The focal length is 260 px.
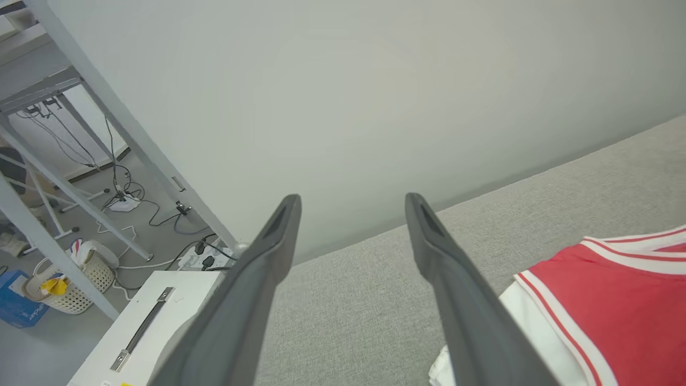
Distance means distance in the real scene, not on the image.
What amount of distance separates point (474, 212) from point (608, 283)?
0.141 meters

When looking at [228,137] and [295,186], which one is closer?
[228,137]

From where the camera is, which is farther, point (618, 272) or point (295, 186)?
point (295, 186)

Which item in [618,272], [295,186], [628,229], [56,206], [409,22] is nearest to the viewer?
[618,272]

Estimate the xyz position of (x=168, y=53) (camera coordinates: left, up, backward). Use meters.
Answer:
(0.236, 0.177, -0.343)

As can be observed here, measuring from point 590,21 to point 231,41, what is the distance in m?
0.550

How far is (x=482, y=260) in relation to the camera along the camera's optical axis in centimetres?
25.9

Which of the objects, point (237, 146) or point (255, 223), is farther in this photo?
point (255, 223)

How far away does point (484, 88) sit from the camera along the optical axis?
1.422 ft

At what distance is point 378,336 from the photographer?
0.232 metres

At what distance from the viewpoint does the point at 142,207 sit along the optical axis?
132.9 centimetres

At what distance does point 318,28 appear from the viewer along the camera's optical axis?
353 millimetres

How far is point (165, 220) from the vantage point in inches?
45.26

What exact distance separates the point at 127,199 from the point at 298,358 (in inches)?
63.34

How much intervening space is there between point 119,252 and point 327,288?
47.26 inches

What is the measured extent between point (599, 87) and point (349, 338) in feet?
2.012

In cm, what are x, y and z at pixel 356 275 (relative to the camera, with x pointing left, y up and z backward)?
(-1.5, -10.3, -29.4)

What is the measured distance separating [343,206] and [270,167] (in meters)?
0.166

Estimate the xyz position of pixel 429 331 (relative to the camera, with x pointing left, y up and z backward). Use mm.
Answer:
(-74, -127, -223)

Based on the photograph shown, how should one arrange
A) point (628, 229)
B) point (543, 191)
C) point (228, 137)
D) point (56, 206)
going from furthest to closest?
point (56, 206) > point (228, 137) > point (543, 191) > point (628, 229)

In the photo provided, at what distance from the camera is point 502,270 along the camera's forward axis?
0.803 ft

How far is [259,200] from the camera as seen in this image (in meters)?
0.501

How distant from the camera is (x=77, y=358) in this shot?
28.10 inches
